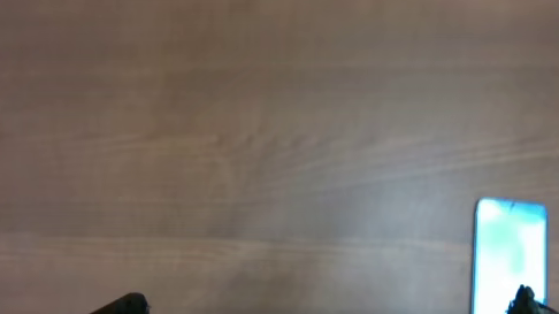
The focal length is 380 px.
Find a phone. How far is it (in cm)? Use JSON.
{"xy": [511, 221], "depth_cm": 40.5}
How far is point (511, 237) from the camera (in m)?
0.401
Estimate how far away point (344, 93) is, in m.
0.451
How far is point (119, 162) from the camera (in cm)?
43.5
